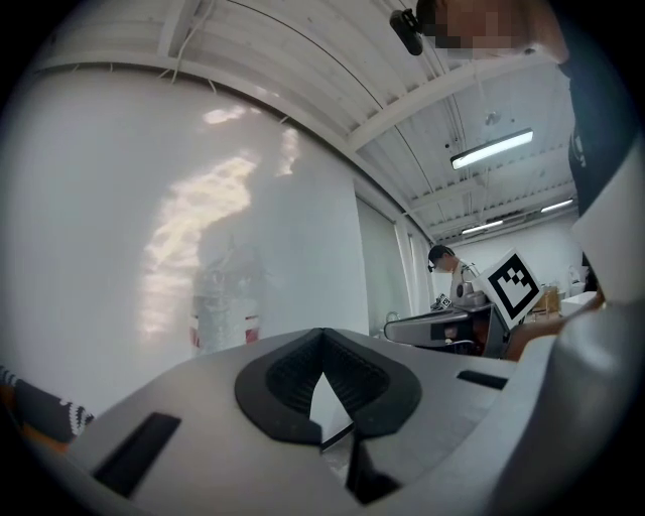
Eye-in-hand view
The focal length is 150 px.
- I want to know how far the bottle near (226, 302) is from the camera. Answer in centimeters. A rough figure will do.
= 41
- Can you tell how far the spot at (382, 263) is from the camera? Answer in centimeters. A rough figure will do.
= 203
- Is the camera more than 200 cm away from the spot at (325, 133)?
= nope
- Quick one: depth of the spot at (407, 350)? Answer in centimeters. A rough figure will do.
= 6
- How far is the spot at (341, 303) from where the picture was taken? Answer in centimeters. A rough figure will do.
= 108
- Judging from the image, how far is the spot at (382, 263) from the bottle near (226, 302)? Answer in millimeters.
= 1982
